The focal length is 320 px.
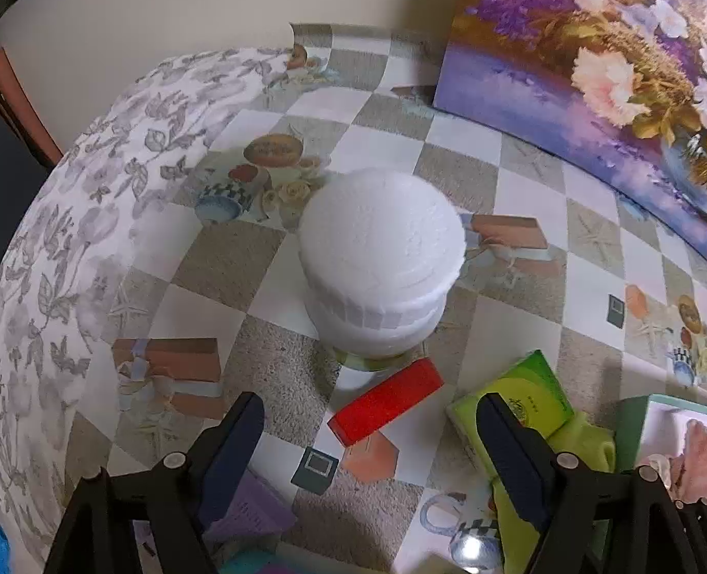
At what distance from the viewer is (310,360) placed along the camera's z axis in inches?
6.97

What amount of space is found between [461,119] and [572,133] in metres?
0.110

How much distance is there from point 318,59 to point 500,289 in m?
0.319

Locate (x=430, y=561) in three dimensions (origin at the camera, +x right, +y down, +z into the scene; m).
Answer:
(0.043, 0.159, 0.127)

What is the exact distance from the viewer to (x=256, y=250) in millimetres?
206

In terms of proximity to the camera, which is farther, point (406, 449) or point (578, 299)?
point (578, 299)

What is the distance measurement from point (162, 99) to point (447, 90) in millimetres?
347

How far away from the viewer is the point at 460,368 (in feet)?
0.570

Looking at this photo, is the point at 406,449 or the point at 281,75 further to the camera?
the point at 281,75

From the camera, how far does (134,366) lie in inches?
6.88

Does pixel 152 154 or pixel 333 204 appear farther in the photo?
pixel 152 154

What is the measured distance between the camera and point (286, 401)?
16.8 centimetres

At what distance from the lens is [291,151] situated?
24.3 cm

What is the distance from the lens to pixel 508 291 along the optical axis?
192 mm

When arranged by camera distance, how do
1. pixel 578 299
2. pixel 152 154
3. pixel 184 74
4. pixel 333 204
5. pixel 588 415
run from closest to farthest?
pixel 333 204
pixel 588 415
pixel 578 299
pixel 152 154
pixel 184 74

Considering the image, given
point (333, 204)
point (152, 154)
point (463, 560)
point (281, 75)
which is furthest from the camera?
point (281, 75)

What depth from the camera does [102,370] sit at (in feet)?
0.567

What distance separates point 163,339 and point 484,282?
0.218m

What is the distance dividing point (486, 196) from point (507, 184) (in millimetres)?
28

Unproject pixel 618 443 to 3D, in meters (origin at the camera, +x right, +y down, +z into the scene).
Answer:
(0.181, 0.103, 0.138)

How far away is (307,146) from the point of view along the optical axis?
0.245m

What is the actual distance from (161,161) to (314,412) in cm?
27.1

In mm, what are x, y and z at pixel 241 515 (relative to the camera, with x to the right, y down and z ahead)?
(-59, 114, 122)
